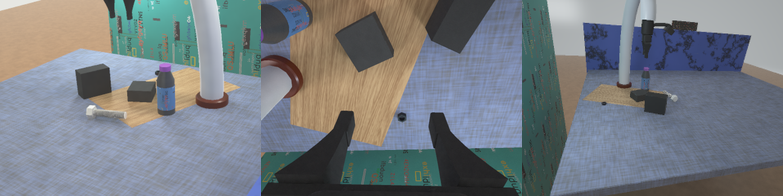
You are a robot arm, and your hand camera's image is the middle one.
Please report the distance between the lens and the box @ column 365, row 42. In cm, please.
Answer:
29.7
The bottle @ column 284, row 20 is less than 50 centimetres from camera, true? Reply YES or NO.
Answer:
YES
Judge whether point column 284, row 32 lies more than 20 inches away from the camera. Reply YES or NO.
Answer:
NO
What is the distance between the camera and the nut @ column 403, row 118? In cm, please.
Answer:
42.2
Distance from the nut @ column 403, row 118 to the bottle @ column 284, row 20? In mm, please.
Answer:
291
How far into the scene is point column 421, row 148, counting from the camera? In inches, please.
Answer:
18.9
